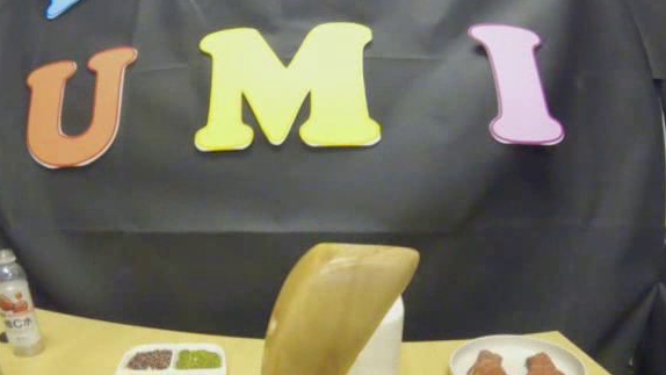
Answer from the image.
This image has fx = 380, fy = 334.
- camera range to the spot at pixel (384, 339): 13.1 inches.
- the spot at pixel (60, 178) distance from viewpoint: 26.5 inches.
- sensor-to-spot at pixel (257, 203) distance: 27.5 inches.
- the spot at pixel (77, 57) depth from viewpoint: 27.0 inches.
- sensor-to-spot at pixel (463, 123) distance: 27.4 inches.
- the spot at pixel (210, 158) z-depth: 27.8 inches.
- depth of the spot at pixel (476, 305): 26.8 inches.
